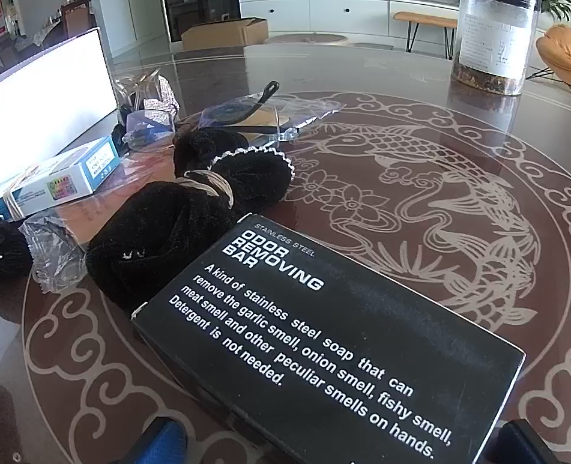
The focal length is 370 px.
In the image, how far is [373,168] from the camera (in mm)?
218

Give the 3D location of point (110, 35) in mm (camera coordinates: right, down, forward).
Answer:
(-2138, -2463, 3648)

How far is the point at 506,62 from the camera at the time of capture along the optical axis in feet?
1.00

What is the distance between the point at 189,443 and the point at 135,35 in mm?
4976

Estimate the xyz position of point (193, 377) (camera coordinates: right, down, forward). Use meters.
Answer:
(-0.025, 0.037, 0.090)

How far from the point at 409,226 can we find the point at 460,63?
0.28 meters

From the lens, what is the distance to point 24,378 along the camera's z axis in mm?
135

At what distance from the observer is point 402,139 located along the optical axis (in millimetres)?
245

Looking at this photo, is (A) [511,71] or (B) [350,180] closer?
(B) [350,180]

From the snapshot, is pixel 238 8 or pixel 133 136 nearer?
pixel 133 136

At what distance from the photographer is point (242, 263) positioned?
0.12 metres

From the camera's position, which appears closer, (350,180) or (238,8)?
(350,180)

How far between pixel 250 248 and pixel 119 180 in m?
0.14

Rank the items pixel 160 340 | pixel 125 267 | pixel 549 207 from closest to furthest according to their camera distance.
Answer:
pixel 160 340 < pixel 125 267 < pixel 549 207

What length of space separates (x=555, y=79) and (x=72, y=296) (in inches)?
89.41

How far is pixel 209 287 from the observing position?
0.11 metres

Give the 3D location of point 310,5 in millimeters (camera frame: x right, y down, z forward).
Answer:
(116, -1804, 2517)

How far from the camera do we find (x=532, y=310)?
0.13 meters

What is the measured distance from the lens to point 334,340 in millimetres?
93

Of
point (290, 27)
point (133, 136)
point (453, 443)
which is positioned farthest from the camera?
point (290, 27)

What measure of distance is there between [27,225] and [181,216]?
0.441 ft

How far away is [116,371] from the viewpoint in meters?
0.13

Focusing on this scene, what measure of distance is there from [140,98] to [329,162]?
6.47 inches
